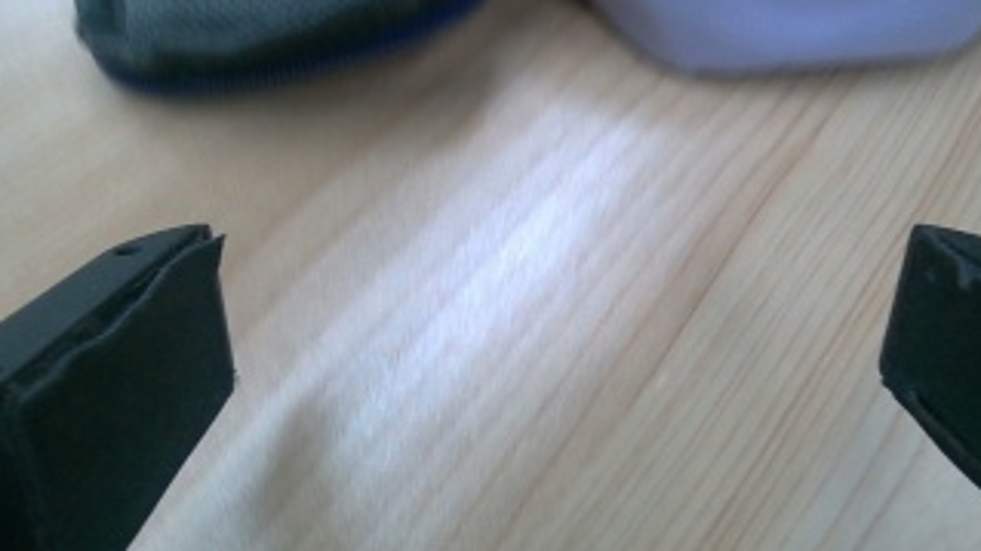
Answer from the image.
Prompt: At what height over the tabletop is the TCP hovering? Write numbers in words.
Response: Two centimetres

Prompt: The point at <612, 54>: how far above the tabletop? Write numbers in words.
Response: Zero centimetres

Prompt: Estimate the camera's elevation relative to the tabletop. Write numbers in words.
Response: Twelve centimetres

